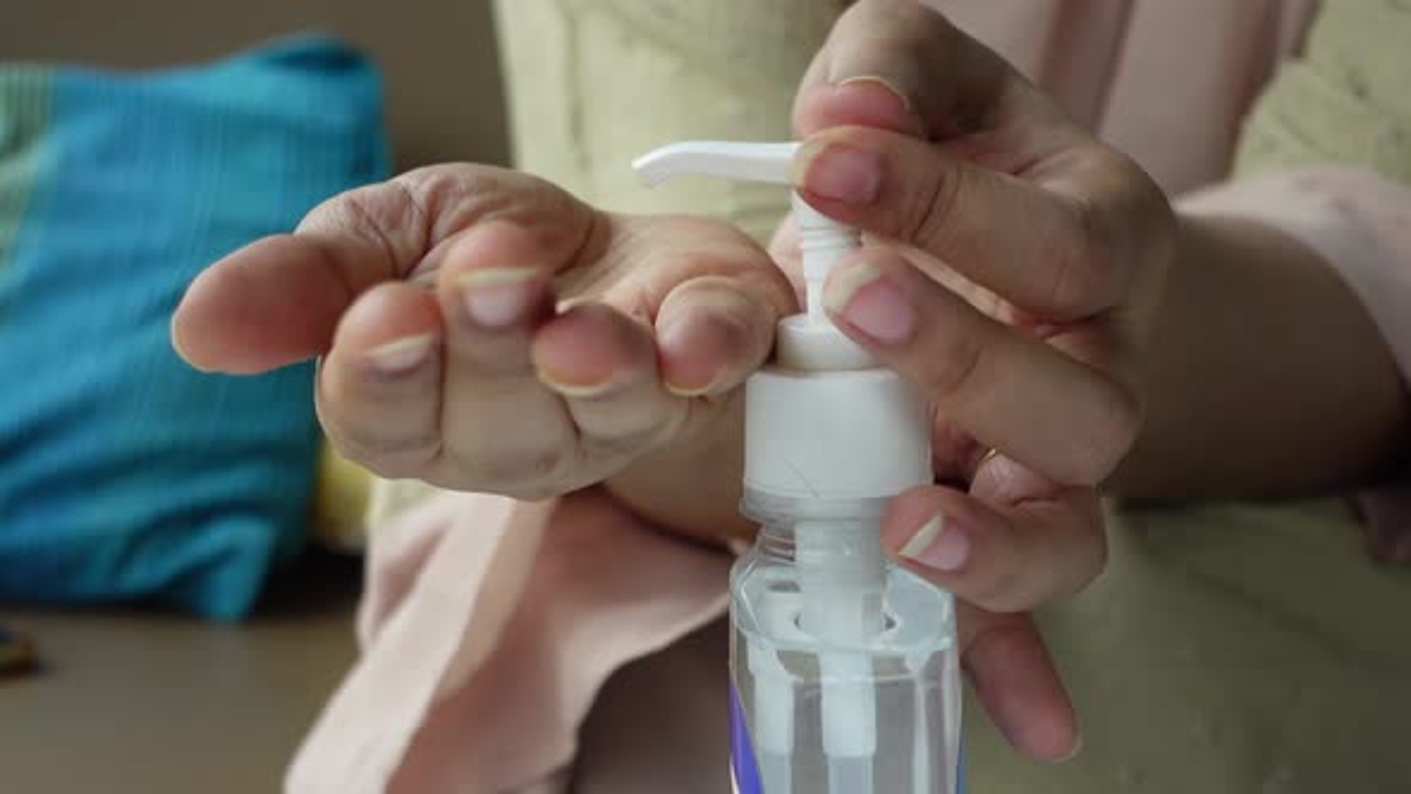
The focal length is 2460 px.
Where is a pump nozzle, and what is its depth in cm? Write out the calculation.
Location: (766, 170)
Edge pixels: (682, 142), (840, 259)
Size in pixels = √((840 - 682)² + (259 - 142)²) = 197 px
True size ≈ 3.2 cm
Depth = focal length × true size / size in pixels = 2460 × 3.2 / 197 = 40.0 cm
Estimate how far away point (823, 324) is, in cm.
39.5
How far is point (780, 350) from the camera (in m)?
0.40
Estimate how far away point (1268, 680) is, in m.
0.53
